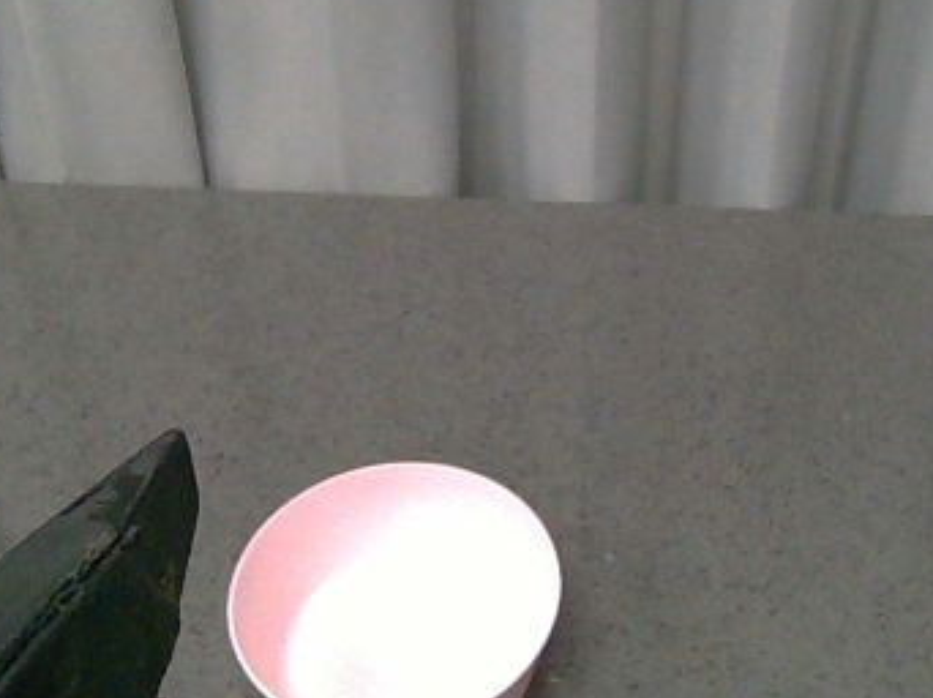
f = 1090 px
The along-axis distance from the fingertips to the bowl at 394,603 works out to 22.5 centimeters.
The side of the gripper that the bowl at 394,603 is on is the left.
